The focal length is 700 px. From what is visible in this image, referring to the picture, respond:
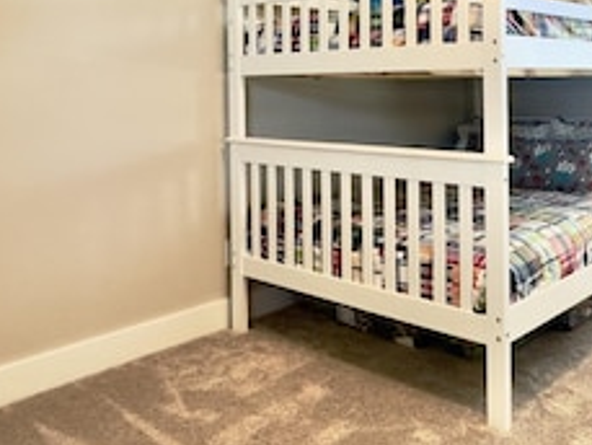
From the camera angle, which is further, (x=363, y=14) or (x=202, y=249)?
(x=202, y=249)

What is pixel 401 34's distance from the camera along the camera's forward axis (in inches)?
85.7

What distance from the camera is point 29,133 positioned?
2464mm

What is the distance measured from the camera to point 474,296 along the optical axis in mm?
2017

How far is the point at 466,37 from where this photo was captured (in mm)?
1957

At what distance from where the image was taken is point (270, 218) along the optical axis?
2750mm

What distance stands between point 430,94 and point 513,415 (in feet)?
7.14

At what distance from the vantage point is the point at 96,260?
2649 mm

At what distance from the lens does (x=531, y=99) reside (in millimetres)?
3841

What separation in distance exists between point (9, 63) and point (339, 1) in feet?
3.57

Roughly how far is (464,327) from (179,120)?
139 cm

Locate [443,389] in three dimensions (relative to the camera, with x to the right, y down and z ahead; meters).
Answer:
(0.50, 0.55, 2.29)

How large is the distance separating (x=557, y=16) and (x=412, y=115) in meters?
1.53

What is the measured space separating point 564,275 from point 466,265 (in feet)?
1.46

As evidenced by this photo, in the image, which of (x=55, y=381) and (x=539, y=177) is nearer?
(x=55, y=381)

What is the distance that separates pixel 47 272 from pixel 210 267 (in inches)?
24.7

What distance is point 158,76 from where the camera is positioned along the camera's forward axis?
2.72 m

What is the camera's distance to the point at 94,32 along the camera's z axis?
256cm

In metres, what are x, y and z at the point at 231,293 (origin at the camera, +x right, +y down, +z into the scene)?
(-0.23, 0.28, 2.98)

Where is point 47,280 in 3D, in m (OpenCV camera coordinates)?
(-0.79, 0.18, 2.55)

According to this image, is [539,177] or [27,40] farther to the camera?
[539,177]
